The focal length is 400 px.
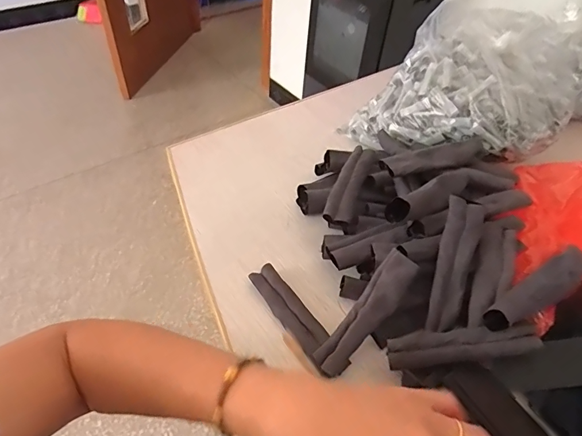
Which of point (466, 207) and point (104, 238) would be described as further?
point (104, 238)

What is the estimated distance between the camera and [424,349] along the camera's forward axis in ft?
1.34

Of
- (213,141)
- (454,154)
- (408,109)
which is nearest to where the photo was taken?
(454,154)

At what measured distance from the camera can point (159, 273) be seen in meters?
1.44

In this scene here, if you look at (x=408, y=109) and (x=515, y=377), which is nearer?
(x=515, y=377)

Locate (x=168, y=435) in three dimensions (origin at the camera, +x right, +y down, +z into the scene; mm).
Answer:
(-339, 601, 1104)

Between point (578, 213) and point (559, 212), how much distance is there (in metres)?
0.04

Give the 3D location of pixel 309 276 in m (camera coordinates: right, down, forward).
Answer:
(0.024, 0.076, 0.527)

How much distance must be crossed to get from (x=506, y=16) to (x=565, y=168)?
264mm

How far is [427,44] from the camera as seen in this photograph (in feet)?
2.08

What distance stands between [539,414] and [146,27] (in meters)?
2.65

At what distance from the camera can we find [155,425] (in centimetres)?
113.4

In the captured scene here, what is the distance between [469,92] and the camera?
22.96 inches

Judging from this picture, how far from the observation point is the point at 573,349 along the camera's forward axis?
428 millimetres

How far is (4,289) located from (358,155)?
1290 millimetres

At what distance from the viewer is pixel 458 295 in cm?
43.8

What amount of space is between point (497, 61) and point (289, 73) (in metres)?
1.76

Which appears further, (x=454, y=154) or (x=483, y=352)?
(x=454, y=154)

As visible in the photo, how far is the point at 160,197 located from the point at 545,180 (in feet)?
4.86

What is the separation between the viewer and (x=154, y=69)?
244.8 centimetres

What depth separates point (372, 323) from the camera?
0.42m

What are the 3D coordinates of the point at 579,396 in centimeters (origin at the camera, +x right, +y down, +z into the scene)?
(28.5, 17.6, 40.8)

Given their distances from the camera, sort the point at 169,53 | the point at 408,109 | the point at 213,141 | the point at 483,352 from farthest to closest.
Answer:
1. the point at 169,53
2. the point at 213,141
3. the point at 408,109
4. the point at 483,352
